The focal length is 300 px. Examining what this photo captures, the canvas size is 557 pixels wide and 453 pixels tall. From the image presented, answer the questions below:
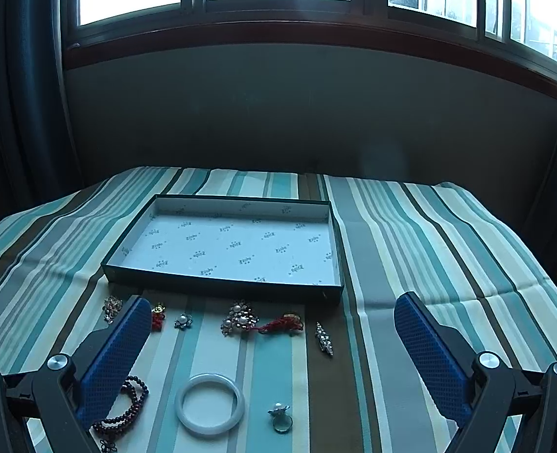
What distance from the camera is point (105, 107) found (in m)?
0.874

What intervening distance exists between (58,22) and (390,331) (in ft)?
4.092

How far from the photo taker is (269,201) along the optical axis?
1.737 feet

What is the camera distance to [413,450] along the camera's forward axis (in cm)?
20.4

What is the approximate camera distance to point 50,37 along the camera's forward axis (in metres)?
0.621

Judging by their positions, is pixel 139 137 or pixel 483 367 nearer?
pixel 483 367

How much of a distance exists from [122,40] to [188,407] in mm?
1014

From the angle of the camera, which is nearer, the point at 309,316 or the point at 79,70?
the point at 309,316

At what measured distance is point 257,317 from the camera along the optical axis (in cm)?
34.3

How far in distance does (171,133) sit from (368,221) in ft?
2.360

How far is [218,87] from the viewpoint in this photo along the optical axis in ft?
2.762

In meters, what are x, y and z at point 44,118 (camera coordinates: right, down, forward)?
(-0.763, -0.343, 0.707)

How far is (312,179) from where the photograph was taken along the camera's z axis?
71.2 cm

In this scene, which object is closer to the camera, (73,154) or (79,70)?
(79,70)

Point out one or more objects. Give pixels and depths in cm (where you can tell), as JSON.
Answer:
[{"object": "slim crystal pin", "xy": [323, 338], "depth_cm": 31.8}, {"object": "red cord charm", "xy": [281, 323]}, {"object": "pearl cluster brooch", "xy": [240, 318], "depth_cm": 33.5}, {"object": "dark red bead strand", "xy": [124, 411]}, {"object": "pearl flower brooch", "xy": [183, 321], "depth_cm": 33.6}, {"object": "shallow dark-rimmed tray", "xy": [220, 282], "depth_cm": 35.7}]

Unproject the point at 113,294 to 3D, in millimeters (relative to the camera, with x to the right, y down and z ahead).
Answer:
(-230, 97, 366)

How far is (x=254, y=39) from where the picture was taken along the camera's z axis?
0.753 meters

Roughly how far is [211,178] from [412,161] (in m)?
0.677
